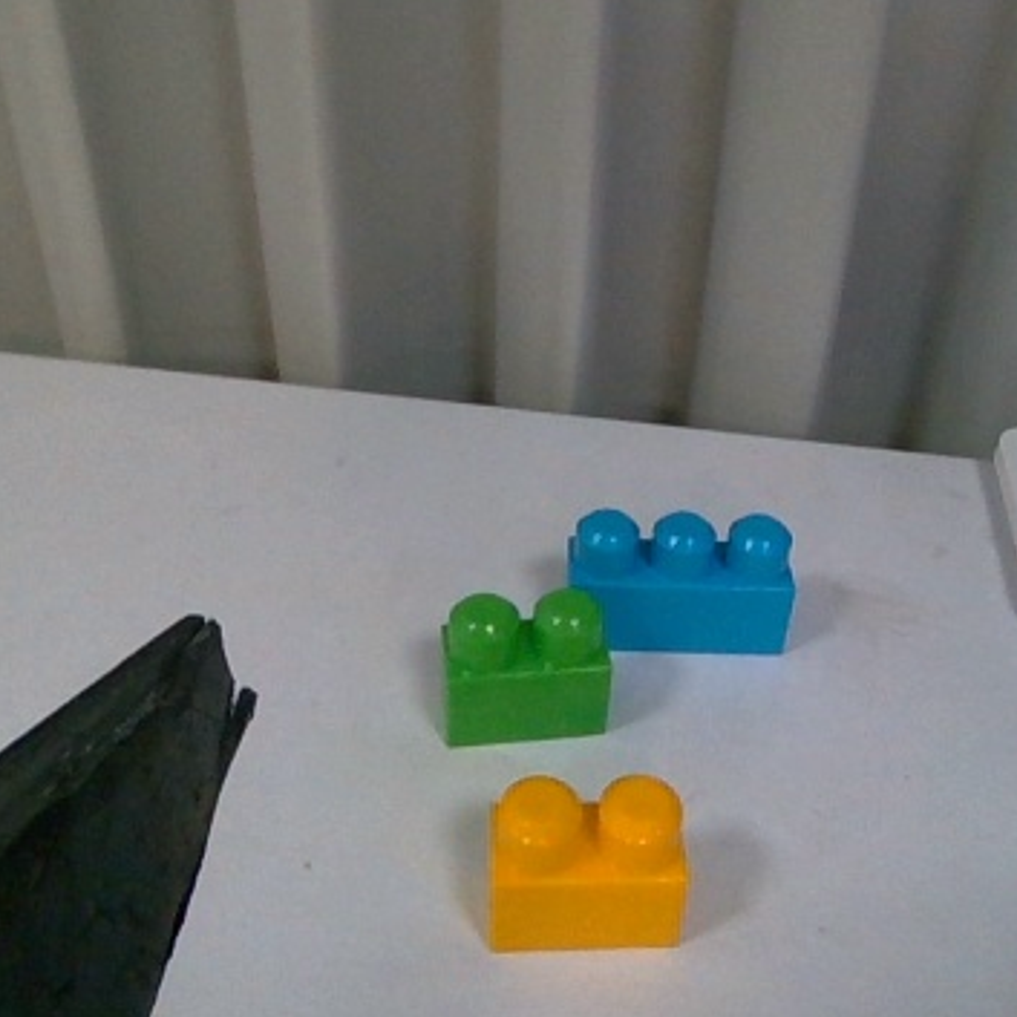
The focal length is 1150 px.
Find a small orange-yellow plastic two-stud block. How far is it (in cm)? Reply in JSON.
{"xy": [583, 874], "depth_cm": 36.4}
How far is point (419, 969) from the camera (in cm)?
37.7
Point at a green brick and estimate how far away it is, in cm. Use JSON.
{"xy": [525, 681], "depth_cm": 43.8}
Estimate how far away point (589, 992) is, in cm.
37.3
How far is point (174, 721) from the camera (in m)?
0.086
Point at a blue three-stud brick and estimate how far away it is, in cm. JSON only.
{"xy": [681, 589], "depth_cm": 48.4}
